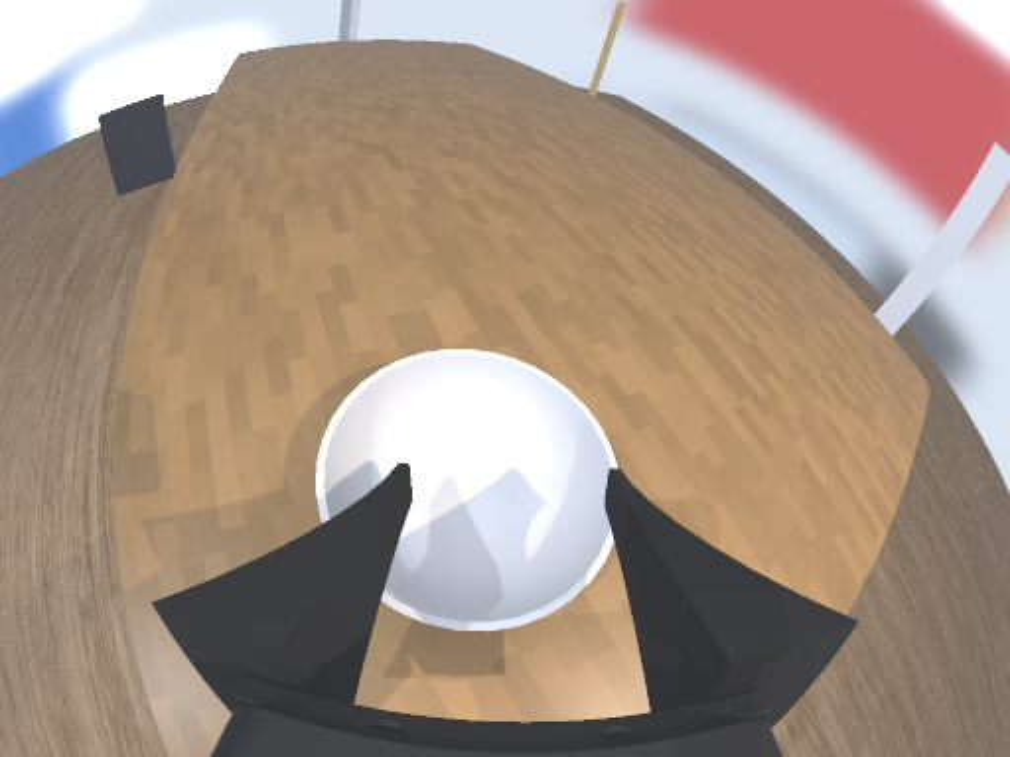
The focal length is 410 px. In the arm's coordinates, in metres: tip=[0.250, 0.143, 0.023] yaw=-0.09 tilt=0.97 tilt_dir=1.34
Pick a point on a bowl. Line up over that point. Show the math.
Bowl: at (476, 485)
Spot straight below the gripper: (494, 511)
Gap right in the picture ≈ -0.009 m
Gap up in the picture ≈ 0.011 m
Picture right, in the arm's axes = (cos(yaw), sin(yaw)) = (cos(-0.09), sin(-0.09)) = (0.996, -0.090)
Picture up, in the arm's axes = (-sin(yaw), cos(yaw)) = (0.090, 0.996)
Move = gap right × picture right + gap up × picture up = -0.009 × (0.996, -0.090) + 0.011 × (0.090, 0.996) = (-0.008, 0.012) m
Target = tip + move = (0.250, 0.143) + (-0.008, 0.012) = (0.242, 0.155) m
Length of the move = √((-0.008)² + 0.012²) = 0.014 m
Already lined up (within 0.02 m)? 0.014 < 0.02, so yes
